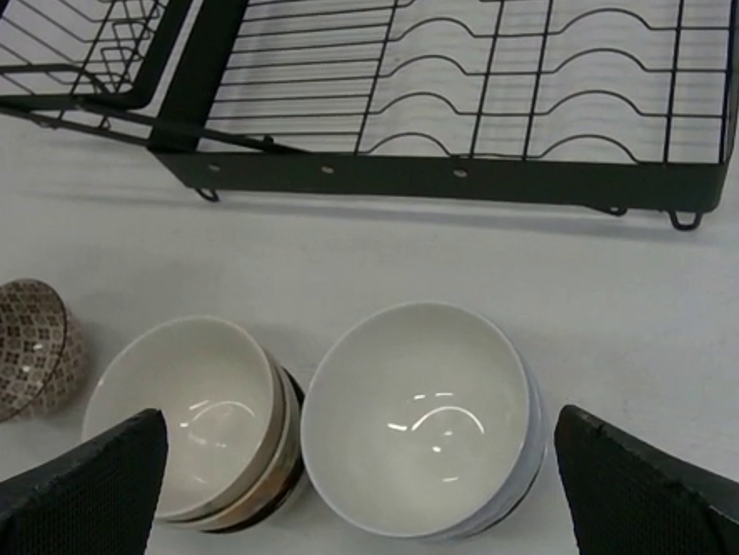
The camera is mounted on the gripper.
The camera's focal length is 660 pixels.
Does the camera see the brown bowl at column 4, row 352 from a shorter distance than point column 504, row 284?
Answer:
no
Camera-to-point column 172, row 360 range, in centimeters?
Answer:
around 39.7 cm
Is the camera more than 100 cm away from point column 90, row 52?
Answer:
no
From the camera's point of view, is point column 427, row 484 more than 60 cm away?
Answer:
no
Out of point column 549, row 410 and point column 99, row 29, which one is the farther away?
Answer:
point column 99, row 29
